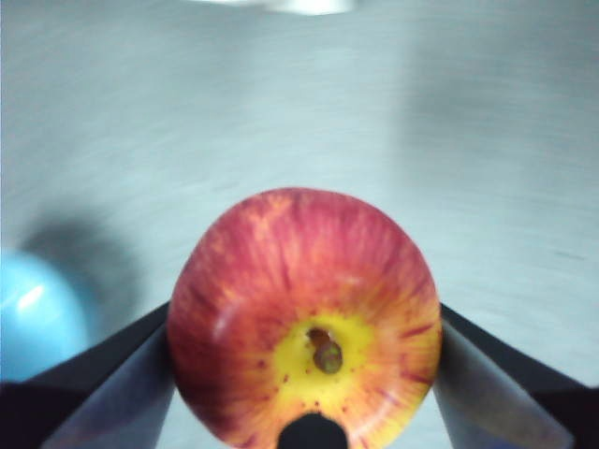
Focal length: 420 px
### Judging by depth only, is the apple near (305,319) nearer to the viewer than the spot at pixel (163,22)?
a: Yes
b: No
a

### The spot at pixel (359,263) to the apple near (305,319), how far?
1.6 cm

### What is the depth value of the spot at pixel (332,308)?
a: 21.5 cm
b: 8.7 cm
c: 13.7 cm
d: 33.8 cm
b

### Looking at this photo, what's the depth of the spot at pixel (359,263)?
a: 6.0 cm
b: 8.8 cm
b

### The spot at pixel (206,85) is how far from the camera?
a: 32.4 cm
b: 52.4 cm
a

